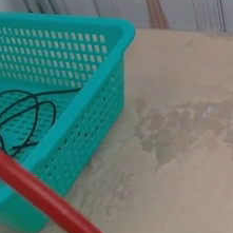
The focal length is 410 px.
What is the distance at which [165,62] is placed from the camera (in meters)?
0.566

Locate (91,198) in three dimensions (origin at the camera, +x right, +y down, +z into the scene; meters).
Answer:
(-0.025, 0.086, 0.434)

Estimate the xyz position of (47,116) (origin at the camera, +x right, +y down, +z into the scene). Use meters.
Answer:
(-0.087, 0.000, 0.544)

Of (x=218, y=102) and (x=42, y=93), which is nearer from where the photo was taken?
(x=218, y=102)

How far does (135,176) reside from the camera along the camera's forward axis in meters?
0.438

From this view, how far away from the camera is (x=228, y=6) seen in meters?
0.623

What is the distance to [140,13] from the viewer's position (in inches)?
28.24

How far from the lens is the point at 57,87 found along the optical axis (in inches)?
22.74

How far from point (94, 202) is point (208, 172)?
0.397 feet

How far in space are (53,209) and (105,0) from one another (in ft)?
2.334

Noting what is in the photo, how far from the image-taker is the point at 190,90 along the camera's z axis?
0.510m

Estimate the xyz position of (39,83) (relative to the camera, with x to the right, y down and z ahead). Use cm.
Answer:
(-10.6, -4.6, 59.4)

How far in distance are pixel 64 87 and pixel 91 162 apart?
0.142 m

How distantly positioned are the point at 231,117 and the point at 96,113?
15.2cm

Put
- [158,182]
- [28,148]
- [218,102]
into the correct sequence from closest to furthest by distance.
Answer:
[158,182] → [218,102] → [28,148]

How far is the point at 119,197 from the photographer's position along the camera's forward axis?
42.3 centimetres

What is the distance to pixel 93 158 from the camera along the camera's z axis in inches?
18.64

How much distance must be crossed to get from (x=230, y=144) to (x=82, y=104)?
0.164m

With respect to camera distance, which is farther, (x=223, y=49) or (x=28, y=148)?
(x=223, y=49)

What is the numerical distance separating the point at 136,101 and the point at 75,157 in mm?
131

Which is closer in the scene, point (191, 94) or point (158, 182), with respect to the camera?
point (158, 182)

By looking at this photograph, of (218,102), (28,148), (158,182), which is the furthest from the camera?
(28,148)

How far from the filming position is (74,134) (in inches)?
15.96
